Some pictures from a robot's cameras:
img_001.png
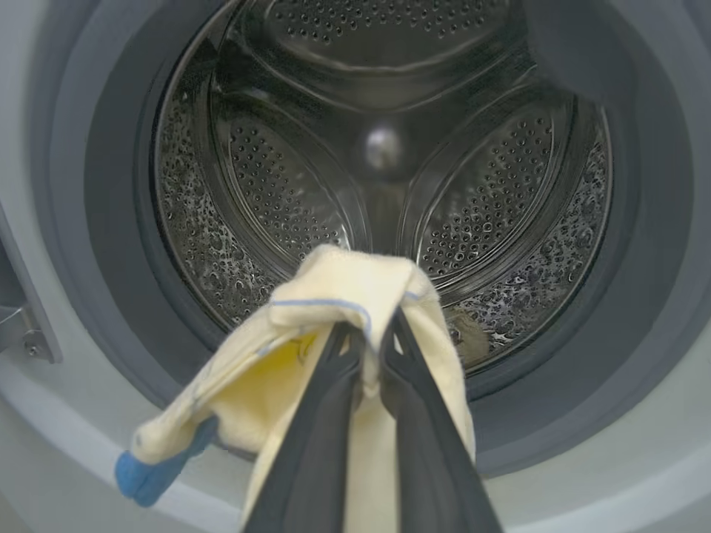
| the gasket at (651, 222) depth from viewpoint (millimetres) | 164 |
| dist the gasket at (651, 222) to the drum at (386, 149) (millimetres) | 354 |
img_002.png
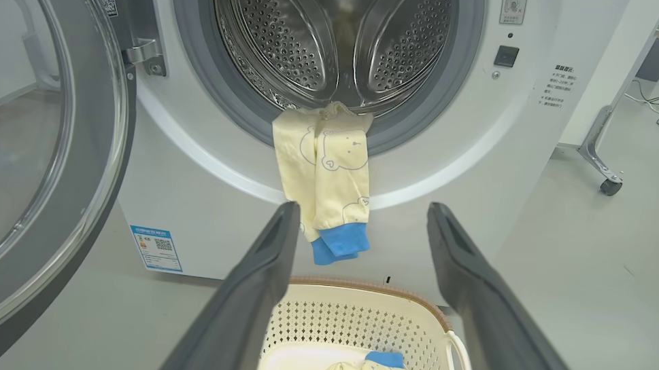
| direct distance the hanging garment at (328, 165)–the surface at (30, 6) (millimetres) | 314 |
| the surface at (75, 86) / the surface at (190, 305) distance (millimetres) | 453 |
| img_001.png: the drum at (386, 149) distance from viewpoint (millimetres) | 476 |
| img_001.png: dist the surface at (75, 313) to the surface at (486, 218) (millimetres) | 484 |
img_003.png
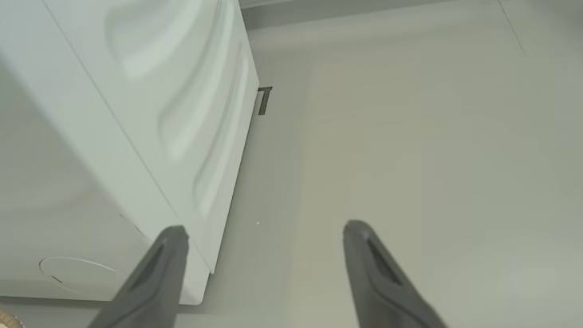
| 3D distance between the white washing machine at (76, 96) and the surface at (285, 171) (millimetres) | 372 |
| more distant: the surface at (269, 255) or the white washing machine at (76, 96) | surface at (269, 255) |
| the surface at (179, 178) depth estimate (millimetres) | 402 |
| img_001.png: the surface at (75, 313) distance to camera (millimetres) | 199 |
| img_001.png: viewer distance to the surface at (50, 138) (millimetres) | 143 |
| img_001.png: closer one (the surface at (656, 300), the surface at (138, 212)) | surface at (656, 300) |
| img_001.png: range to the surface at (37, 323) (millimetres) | 206 |
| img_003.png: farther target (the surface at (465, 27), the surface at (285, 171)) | surface at (465, 27) |
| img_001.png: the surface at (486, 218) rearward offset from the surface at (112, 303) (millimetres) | 329 |
